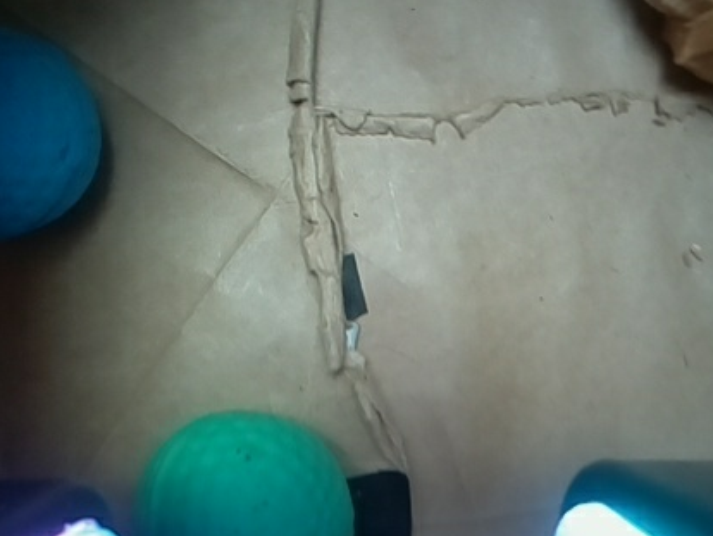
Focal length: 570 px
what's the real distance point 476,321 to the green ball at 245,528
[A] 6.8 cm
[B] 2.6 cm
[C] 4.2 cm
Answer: A
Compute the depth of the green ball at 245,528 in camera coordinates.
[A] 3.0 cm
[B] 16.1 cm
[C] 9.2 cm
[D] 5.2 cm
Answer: C
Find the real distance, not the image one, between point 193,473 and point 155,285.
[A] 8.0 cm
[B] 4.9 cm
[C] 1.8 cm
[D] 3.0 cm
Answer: B
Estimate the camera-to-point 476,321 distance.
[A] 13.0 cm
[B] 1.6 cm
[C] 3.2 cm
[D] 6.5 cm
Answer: A
